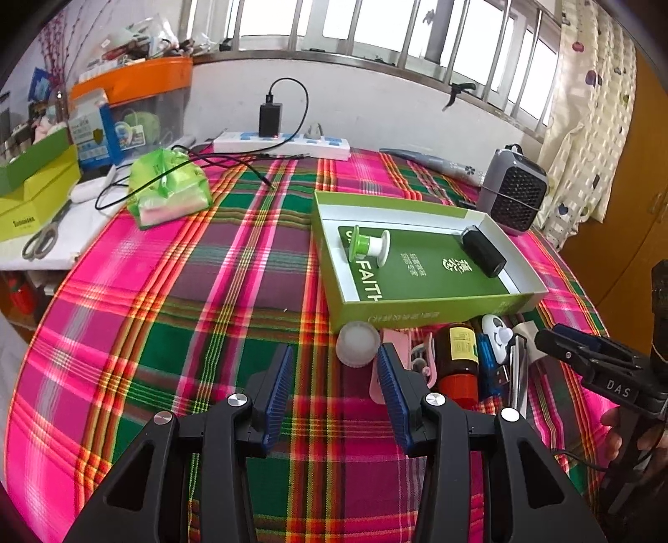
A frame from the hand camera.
Q: The spot at pixel <287, 181> is how far from the camera, in mm? Answer in JSON.
A: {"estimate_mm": 331}
Q: How far away does the spot at pixel <184, 330> sit from the point where this was shot, in mm? Answer in JSON.
A: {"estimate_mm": 160}
Q: Tell me the distance from the camera to the spot at pixel <487, 276>. Measure in mm. Answer in JSON.
A: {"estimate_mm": 257}
Q: How far back from the lens is the spot at pixel <452, 408>, in mm? Answer in JSON.
A: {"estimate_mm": 70}
Q: Work out which of the spot at pixel <406, 75> and the spot at pixel <304, 297> is closer to the camera. Answer in JSON.
A: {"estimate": "spot at pixel <304, 297>"}
Q: The spot at pixel <122, 377>: more than 71mm from the lens or not? Answer in JSON.
A: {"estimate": true}
